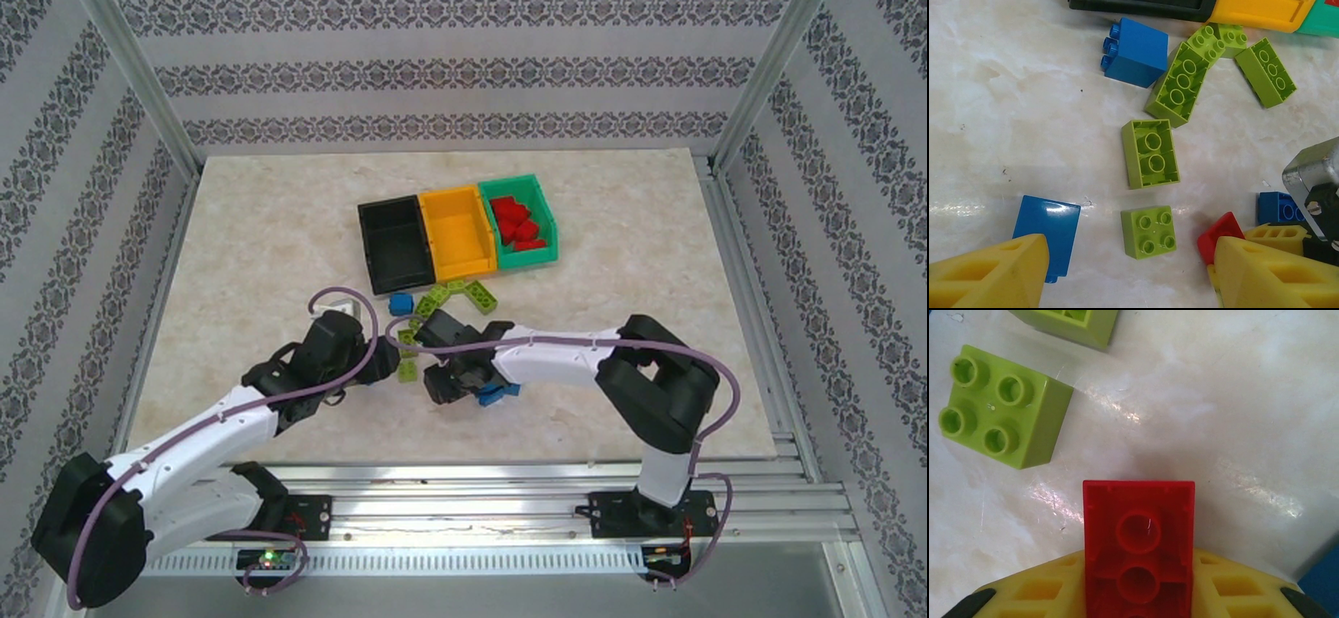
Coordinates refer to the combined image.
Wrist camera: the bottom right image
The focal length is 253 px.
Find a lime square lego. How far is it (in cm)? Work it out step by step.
Location: (1000, 406)
Edges: (984, 453), (1019, 364)
Apparent span = sqrt((1019 - 984)^2 + (453 - 364)^2) = 96 px
Physical span: about 3.0 cm
Distance from the camera = focal length * physical span / apparent span = 253 * 3.0 / 96 = 7.9 cm
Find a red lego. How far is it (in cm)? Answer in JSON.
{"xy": [1140, 541], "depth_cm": 7.6}
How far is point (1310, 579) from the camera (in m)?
0.083
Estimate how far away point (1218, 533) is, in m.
0.092
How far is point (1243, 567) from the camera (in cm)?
7.4
